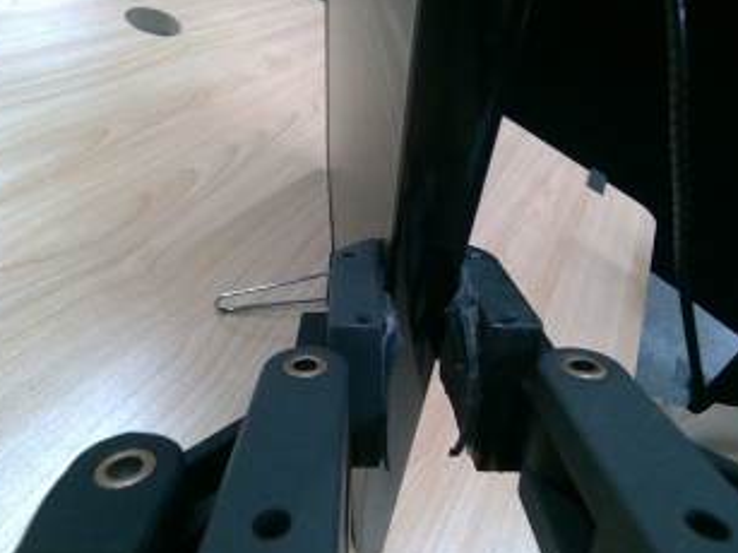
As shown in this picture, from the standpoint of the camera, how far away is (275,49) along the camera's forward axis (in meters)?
0.527

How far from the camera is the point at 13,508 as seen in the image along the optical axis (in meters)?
0.202

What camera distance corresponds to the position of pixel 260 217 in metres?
0.361

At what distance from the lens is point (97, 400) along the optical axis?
241mm

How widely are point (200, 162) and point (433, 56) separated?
333 mm

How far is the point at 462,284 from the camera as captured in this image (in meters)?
0.092

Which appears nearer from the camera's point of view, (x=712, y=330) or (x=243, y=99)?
(x=243, y=99)

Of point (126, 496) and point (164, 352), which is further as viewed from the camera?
point (164, 352)

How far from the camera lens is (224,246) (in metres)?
0.332

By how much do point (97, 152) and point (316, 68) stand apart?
0.855 ft

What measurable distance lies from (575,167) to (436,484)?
454 millimetres

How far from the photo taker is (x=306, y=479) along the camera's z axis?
0.180 ft

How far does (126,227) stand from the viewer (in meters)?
0.312

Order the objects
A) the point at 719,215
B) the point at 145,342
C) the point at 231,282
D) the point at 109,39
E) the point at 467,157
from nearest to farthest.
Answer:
the point at 467,157
the point at 145,342
the point at 231,282
the point at 109,39
the point at 719,215

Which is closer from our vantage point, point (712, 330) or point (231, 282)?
point (231, 282)

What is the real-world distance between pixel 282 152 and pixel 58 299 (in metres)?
0.210

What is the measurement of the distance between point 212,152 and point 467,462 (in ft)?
0.912

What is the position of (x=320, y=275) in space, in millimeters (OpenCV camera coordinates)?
(-32, -1, 344)

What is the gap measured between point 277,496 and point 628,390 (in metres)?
0.048

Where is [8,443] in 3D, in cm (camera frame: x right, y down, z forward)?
(-15.3, 7.1, 21.6)

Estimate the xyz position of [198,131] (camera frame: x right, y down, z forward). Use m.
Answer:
(-0.131, -0.112, 0.398)

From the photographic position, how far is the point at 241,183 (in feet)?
1.237

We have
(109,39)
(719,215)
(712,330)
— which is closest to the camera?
(109,39)
